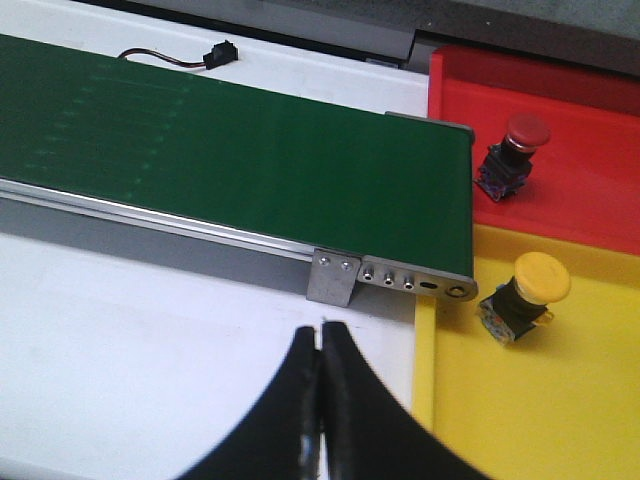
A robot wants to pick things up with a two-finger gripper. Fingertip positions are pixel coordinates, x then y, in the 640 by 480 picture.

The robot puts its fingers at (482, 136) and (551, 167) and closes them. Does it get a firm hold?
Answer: Yes

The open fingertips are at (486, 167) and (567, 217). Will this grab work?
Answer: No

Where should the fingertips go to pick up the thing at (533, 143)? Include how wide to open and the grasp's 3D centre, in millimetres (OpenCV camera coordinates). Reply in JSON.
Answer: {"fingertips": [[484, 138], [547, 167]], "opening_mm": 59, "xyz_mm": [176, -67, 440]}

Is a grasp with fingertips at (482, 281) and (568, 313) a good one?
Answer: Yes

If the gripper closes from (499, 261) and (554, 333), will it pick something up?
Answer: Yes

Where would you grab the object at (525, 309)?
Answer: [[488, 269], [560, 326]]

